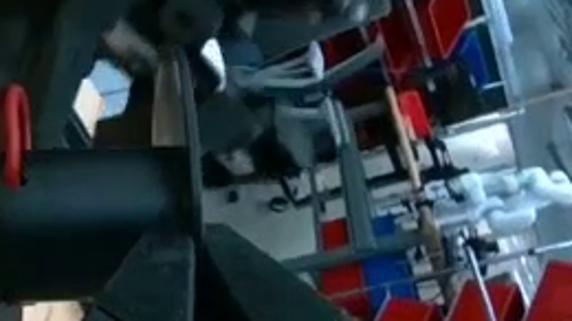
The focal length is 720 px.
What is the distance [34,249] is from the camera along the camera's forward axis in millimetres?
115

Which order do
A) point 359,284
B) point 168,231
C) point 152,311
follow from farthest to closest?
point 359,284, point 168,231, point 152,311

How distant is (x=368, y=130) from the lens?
4.329 m

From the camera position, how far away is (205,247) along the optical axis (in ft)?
0.311

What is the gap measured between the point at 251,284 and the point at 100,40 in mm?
145

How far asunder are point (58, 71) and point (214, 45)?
7.2 cm

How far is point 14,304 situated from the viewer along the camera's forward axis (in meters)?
0.120

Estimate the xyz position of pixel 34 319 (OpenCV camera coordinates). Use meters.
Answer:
(-0.214, 0.137, 0.582)

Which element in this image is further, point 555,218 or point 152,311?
point 555,218

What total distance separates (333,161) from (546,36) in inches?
85.33

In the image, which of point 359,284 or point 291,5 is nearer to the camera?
point 291,5

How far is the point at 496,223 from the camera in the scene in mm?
3656

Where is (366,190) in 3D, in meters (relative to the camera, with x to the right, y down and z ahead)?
(0.399, 0.155, 3.991)

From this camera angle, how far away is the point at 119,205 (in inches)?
4.67

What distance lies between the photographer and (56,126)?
19.9 cm

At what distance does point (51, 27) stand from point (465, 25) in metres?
4.987

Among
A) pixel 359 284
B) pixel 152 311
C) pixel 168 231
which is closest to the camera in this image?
pixel 152 311

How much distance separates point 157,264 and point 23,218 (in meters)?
0.040

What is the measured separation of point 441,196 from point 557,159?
197.1cm

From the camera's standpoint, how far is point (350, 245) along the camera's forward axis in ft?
12.431

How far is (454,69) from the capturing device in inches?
198.00

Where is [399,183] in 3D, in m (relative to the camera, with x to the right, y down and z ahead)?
(0.586, 0.121, 4.121)
